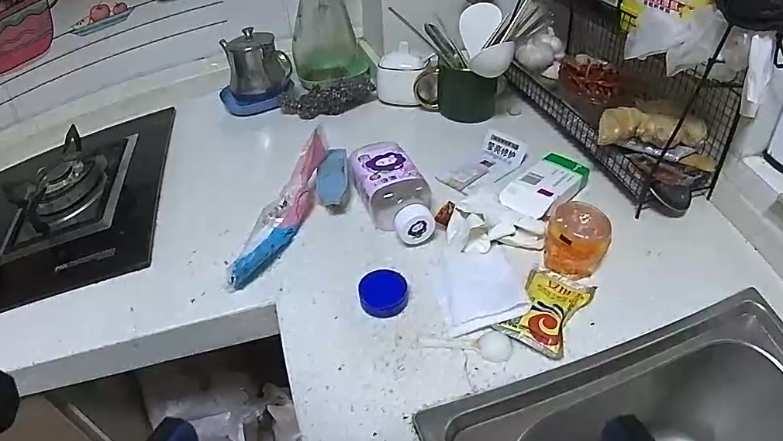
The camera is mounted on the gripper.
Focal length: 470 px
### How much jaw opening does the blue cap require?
About 4.3 cm, judging by the image.

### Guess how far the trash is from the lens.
About 42.5 cm from the camera.

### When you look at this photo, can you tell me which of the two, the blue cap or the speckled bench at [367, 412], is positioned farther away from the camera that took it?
The blue cap is further away.

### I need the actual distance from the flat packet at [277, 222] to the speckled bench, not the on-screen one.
It's about 21.4 cm.

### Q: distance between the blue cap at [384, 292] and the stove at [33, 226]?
Around 44.8 cm.

